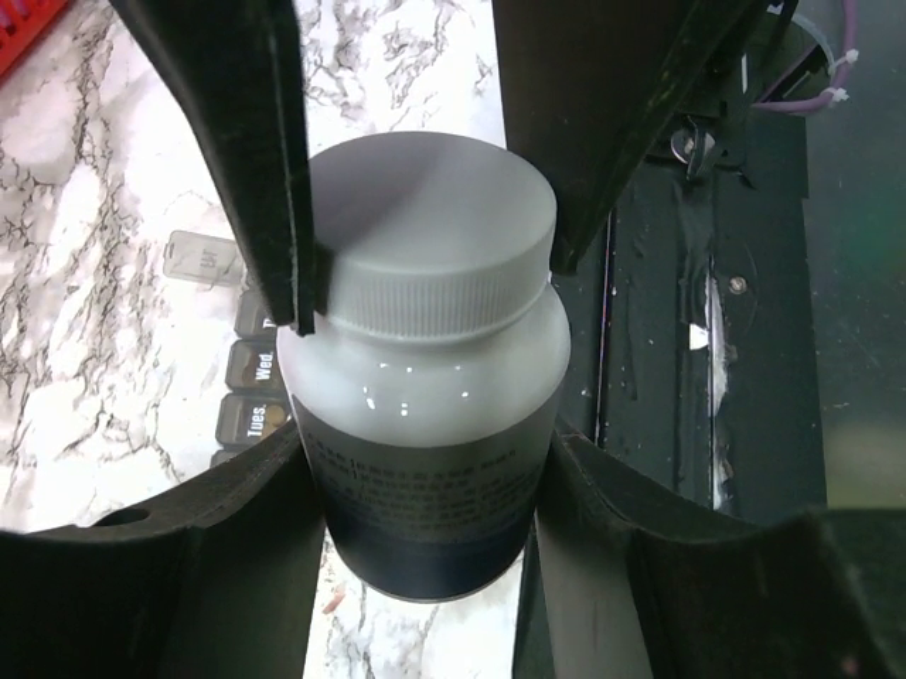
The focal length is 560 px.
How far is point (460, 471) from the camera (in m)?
0.09
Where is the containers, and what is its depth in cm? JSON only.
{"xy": [244, 372], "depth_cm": 28.3}
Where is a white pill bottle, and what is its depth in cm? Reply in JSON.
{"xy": [425, 425], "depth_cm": 8.4}
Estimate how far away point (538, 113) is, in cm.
8.4
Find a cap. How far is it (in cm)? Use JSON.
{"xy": [425, 227], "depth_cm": 7.6}
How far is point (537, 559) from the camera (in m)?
0.28
